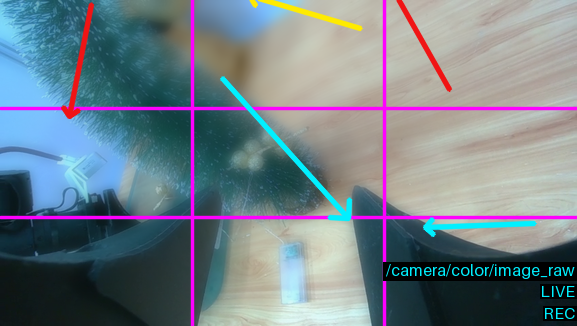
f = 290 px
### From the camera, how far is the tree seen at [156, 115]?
19.3 cm

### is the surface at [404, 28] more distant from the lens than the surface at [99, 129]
yes

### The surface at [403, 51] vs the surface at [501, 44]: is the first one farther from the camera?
yes

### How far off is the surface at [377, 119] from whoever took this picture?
41.4 cm

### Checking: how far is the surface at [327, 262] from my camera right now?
38.0 cm

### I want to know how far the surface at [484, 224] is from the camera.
29.4 cm

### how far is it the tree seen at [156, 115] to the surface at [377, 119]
31.1 cm

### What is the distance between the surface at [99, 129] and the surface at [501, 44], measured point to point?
43.2 cm

